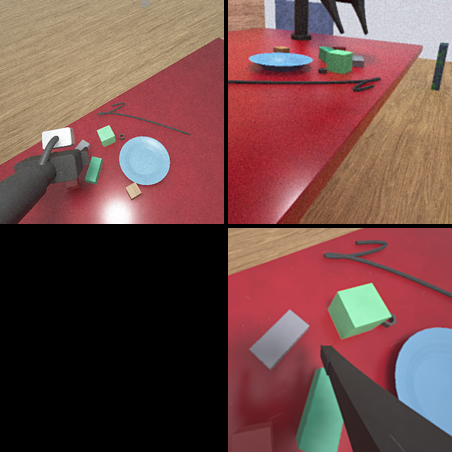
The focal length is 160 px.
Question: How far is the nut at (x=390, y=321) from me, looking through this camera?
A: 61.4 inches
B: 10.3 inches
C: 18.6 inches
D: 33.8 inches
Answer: B

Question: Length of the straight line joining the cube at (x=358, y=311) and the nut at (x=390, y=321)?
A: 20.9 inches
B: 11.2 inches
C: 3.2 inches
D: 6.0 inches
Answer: C

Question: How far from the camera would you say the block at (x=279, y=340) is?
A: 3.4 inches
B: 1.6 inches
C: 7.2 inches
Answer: C

